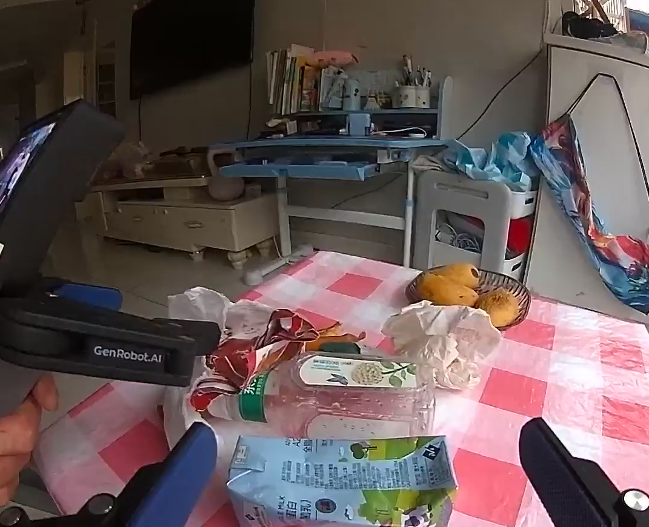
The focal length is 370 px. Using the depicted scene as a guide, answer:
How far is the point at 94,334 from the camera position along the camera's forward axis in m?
0.110

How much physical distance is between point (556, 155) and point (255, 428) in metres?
1.102

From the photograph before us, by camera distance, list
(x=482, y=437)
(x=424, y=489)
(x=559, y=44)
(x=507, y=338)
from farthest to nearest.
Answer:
(x=559, y=44) → (x=507, y=338) → (x=482, y=437) → (x=424, y=489)

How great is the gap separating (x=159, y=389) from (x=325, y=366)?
0.168 metres

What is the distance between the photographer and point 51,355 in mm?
100

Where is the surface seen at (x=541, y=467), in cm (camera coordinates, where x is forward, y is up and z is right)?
(7.4, -5.2, 5.6)

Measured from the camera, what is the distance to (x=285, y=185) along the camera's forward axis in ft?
5.340

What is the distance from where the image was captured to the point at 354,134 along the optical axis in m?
1.189

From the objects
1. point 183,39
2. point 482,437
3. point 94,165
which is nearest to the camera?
point 94,165

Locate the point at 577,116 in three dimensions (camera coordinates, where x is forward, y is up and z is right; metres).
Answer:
(0.879, 0.486, 0.739)

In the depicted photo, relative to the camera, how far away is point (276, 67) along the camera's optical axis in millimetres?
1439

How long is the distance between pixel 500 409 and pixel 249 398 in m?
0.189

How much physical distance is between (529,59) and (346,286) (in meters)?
1.225

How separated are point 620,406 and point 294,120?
1.559m

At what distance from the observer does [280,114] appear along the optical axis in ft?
4.906

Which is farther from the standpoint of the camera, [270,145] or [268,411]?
[270,145]

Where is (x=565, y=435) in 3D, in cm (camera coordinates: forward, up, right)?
(21.1, -12.3, 17.7)

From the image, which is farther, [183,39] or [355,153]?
[183,39]

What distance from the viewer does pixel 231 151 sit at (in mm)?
1613

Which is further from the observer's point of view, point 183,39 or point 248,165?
point 183,39

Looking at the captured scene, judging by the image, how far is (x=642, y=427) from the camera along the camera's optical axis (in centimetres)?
19.6

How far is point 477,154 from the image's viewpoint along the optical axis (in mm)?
1093

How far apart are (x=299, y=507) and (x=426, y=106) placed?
1.369 metres
